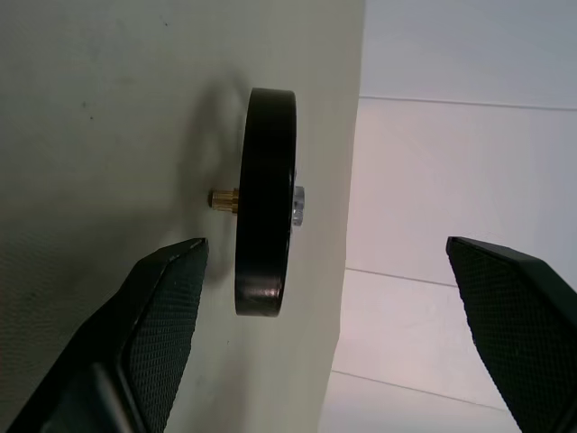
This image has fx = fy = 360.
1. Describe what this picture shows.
A black, disc-like object is seen nearly edge-on against a pale, greyish surface, with a brass-coloured piece on its left and a silver-coloured piece on its right. Two dark gripper fingers reach in from the lower left and right edges. On the right is a paler area crossed by thin dark lines.
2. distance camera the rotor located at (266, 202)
4.3in
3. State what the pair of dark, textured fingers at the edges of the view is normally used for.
They are used to grasp and hold objects.
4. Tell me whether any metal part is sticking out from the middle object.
Yes, on both sides.
